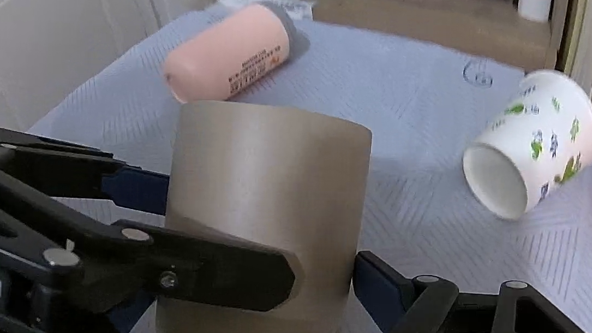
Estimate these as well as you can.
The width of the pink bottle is 0.058 m.
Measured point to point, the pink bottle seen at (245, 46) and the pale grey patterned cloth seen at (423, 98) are 0.148 m apart.
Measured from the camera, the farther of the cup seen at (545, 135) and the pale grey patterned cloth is the pale grey patterned cloth.
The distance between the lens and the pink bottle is 0.316 m.
